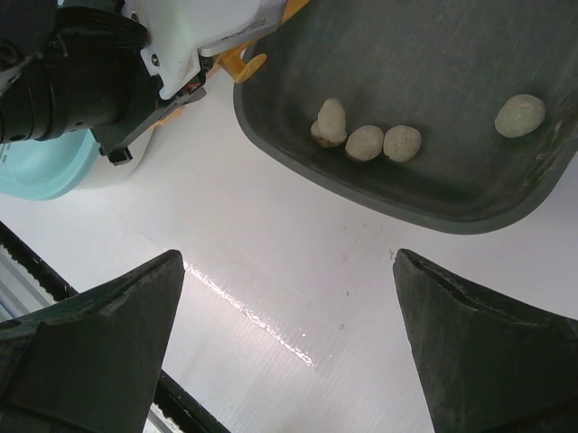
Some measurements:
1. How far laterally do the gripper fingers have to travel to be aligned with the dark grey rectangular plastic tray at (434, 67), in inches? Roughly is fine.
right: 5 inches
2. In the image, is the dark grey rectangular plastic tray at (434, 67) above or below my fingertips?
above
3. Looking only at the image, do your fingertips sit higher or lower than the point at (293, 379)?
higher
